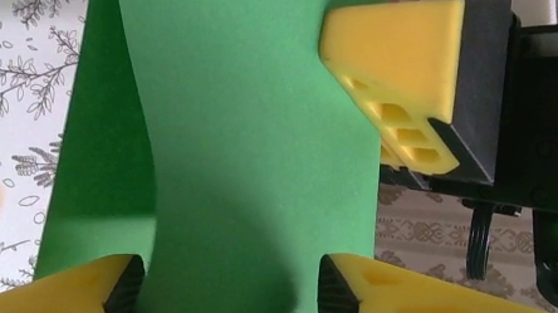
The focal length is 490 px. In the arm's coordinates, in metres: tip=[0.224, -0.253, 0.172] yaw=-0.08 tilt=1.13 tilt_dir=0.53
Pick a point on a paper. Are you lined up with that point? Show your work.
Paper: pixel (231, 45)
Spot straight below the gripper: (189, 269)
Error right in the picture ≈ 0.009 m
Error up in the picture ≈ 0.047 m
Picture right, in the arm's axes = (cos(yaw), sin(yaw)) = (cos(-0.08), sin(-0.08)) = (0.997, -0.080)
Picture up, in the arm's axes = (-sin(yaw), cos(yaw)) = (0.080, 0.997)
Move = error right × picture right + error up × picture up = 0.009 × (0.997, -0.080) + 0.047 × (0.080, 0.997) = (0.013, 0.046) m
Goal = tip + move = (0.224, -0.253) + (0.013, 0.046) = (0.237, -0.207) m
Length of the move = √(0.013² + 0.046²) = 0.048 m
Lined up (within 0.02 m)? 0.048 ≥ 0.02, so no
